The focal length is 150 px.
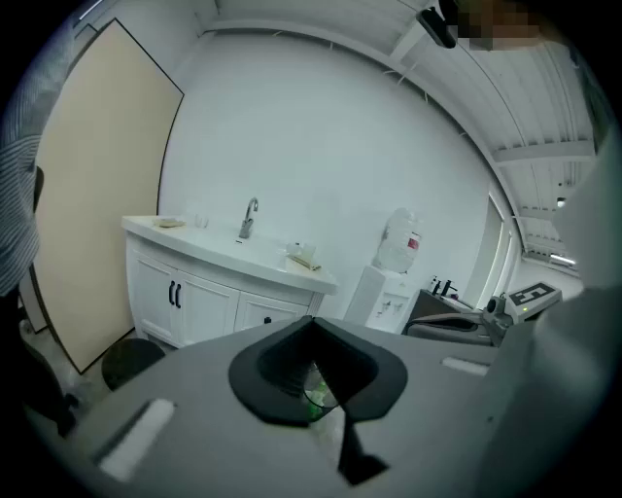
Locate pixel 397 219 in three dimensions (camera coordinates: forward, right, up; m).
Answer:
(0.931, 0.608, 0.202)

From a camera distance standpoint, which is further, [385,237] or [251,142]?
[385,237]

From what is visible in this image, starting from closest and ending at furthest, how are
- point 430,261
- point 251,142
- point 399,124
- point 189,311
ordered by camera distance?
1. point 189,311
2. point 251,142
3. point 399,124
4. point 430,261

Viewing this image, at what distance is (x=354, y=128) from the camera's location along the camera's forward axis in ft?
2.88

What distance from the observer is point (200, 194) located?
80.8cm

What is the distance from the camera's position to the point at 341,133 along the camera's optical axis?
87.4cm

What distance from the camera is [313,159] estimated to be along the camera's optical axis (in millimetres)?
885

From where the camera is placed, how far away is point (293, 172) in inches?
34.83

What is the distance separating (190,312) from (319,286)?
1.848 ft

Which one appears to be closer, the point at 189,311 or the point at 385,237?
the point at 189,311

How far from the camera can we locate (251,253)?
27.63 inches

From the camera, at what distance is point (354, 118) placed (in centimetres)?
86.1

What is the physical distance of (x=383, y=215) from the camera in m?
1.03

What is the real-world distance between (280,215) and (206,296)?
0.63 metres

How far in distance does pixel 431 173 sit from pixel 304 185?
1174mm

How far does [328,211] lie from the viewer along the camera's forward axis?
96.8cm

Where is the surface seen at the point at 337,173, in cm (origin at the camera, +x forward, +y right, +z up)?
(92.7, 18.0, 50.8)

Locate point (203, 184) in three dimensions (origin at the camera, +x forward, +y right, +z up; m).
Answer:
(0.799, -0.712, 0.423)

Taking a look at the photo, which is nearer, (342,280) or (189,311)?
(189,311)

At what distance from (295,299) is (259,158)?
872mm

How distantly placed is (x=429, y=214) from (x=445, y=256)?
53.4 cm

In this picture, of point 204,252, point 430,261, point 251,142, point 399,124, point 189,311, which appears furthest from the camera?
point 430,261

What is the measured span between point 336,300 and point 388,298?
0.39 metres
